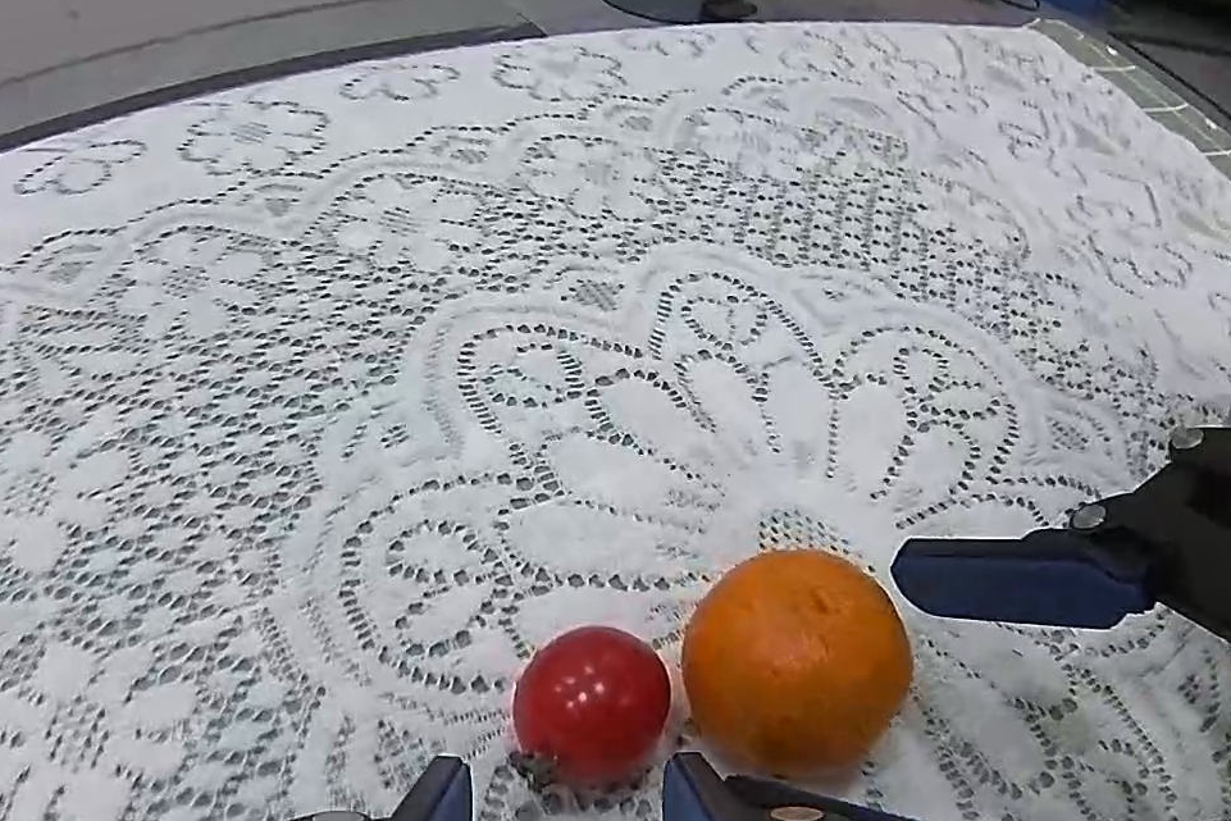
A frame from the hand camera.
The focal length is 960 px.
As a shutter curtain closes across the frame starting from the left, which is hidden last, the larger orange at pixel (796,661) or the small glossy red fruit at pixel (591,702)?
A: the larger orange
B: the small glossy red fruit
A
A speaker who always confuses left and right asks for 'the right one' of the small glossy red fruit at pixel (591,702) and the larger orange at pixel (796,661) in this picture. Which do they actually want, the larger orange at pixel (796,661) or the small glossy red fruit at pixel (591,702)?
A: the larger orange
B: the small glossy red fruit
B
